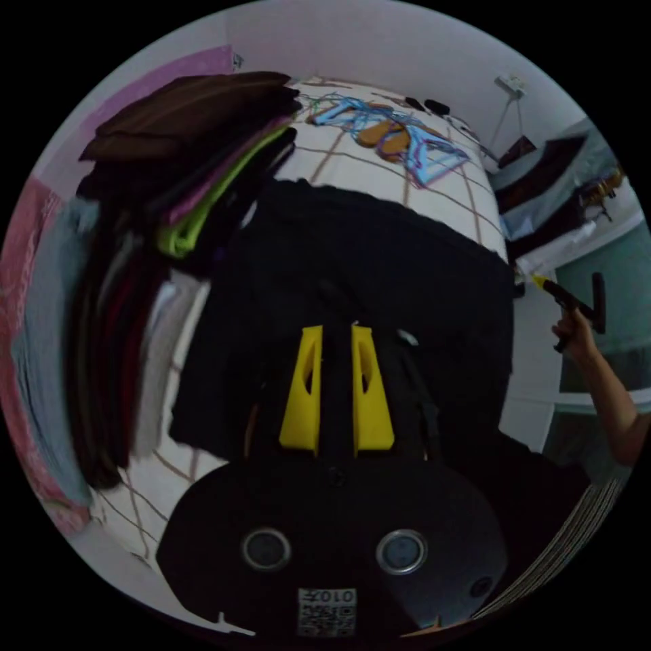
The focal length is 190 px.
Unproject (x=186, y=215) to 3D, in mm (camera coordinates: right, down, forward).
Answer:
(-207, -168, 203)

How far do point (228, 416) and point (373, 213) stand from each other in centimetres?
48.5

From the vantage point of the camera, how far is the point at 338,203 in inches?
14.12

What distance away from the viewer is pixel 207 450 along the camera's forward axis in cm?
25.7

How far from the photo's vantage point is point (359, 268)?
331 millimetres

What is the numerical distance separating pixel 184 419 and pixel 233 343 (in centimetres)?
17.2

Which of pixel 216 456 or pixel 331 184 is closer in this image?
pixel 216 456

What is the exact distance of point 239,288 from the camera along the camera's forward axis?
0.994 feet

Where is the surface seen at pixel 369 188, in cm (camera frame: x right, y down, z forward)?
(10.4, -35.2, 38.8)

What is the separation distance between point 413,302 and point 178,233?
41.4 centimetres

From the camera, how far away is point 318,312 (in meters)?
0.311

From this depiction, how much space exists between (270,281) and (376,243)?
0.702ft

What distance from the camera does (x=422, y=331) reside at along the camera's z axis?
1.047ft

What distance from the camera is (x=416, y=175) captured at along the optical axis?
41.1 cm

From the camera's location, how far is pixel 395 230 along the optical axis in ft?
1.177

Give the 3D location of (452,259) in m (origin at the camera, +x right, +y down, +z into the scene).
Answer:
(0.283, -0.161, 0.360)

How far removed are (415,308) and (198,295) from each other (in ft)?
1.350

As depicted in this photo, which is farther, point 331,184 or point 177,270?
point 331,184

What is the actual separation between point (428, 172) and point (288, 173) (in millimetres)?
428

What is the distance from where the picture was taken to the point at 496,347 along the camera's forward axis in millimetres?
344
